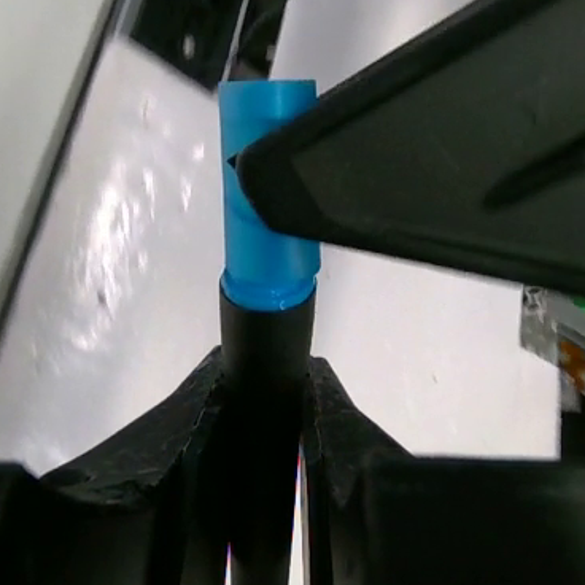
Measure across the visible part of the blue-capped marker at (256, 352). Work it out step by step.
Physical size ≈ 1.5 cm
Opposite edges: (221, 352), (309, 352)
Size in the image = 309 - 221 = 88 px
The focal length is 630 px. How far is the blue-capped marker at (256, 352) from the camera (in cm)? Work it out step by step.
Depth = focal length × physical size / size in the image = 630 × 1.5 / 88 = 10.7 cm
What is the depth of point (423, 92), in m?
0.083
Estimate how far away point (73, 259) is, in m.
0.365
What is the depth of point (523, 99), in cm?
8.3
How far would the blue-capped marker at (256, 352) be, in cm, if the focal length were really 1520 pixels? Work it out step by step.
Depth = focal length × physical size / size in the image = 1520 × 1.5 / 88 = 25.9 cm
